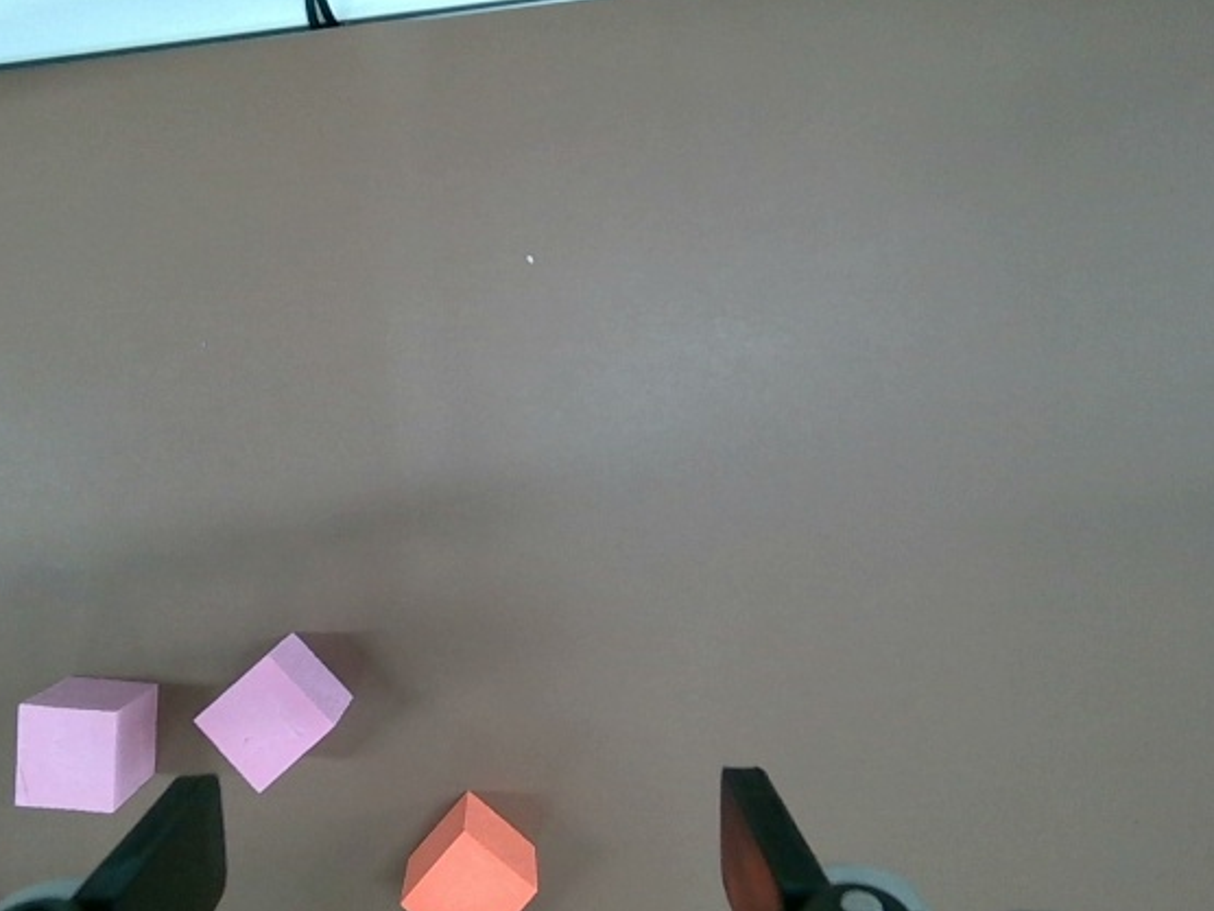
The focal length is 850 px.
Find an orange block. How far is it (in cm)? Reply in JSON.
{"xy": [472, 872], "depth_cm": 50.7}
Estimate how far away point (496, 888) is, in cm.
50.8
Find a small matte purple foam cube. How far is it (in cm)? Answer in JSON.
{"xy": [289, 702], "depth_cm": 50.3}
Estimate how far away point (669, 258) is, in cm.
54.7
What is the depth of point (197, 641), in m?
0.560
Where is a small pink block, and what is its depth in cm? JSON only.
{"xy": [90, 726], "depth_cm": 50.3}
